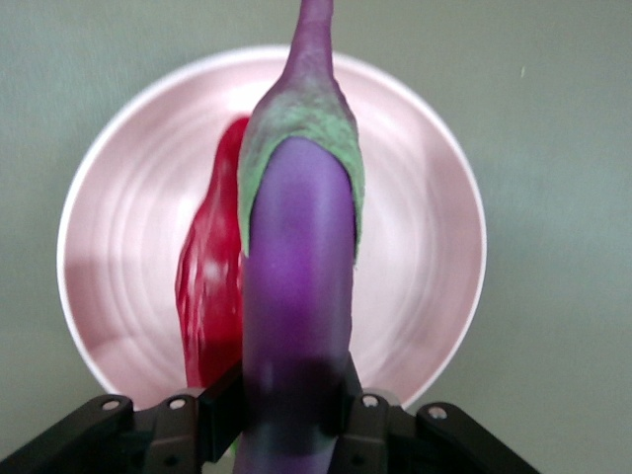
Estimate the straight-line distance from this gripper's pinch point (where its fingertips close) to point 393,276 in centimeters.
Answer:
8.0

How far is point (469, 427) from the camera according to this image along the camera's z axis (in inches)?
4.13

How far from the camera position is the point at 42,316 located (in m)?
0.187

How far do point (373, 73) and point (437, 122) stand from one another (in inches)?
1.45

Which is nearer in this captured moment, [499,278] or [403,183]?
[403,183]

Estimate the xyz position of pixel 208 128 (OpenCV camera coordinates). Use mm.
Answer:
(-49, -50, 168)

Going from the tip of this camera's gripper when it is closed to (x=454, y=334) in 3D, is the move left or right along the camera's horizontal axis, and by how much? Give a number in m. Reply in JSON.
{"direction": "right", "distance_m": 0.084}

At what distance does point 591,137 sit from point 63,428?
27.7 centimetres

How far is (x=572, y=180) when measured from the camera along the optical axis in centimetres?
22.5

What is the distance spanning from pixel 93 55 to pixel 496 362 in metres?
0.279

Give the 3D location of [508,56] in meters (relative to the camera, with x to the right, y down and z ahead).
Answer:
(0.099, -0.097, 0.199)

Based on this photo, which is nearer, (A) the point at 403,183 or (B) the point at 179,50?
(B) the point at 179,50

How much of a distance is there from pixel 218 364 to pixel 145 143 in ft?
0.317

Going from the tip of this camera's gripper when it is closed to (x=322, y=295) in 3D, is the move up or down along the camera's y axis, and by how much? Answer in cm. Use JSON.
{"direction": "up", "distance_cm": 4.7}

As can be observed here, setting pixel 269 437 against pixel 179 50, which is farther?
pixel 179 50

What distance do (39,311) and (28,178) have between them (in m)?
0.065

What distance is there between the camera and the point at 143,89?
17.1 cm

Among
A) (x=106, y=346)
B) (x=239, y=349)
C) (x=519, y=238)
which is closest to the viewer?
(x=239, y=349)

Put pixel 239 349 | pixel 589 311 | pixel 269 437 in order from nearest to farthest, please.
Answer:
pixel 269 437
pixel 239 349
pixel 589 311

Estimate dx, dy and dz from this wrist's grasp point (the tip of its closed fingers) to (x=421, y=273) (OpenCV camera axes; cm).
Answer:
(6.6, -4.5, 4.5)

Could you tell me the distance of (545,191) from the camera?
0.732ft

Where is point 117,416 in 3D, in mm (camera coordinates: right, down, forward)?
(-55, 47, 103)

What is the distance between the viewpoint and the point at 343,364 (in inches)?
4.78

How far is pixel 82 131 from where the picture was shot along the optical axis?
171 millimetres

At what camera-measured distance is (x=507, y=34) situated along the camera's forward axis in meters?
0.196

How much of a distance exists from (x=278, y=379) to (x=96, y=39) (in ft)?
0.529

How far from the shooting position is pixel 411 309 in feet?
0.702
